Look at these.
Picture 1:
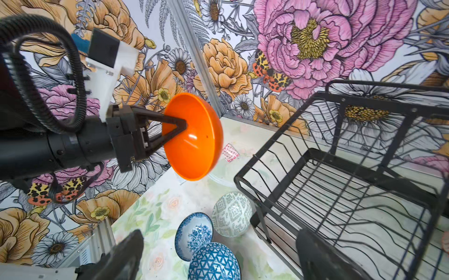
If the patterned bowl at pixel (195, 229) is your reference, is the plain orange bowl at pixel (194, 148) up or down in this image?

up

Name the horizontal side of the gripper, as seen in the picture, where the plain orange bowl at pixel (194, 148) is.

left

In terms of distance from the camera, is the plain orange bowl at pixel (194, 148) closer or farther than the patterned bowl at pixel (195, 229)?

closer

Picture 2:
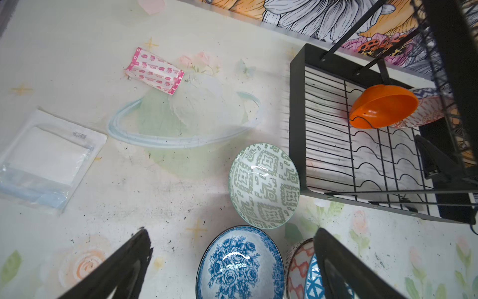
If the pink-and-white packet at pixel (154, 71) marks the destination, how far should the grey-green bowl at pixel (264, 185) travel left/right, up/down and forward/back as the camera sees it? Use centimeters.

left by 20.0, then up by 19.3, then forward by 0.2

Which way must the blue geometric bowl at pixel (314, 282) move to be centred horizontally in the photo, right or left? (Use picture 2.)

left

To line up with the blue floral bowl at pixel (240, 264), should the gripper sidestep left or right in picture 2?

right

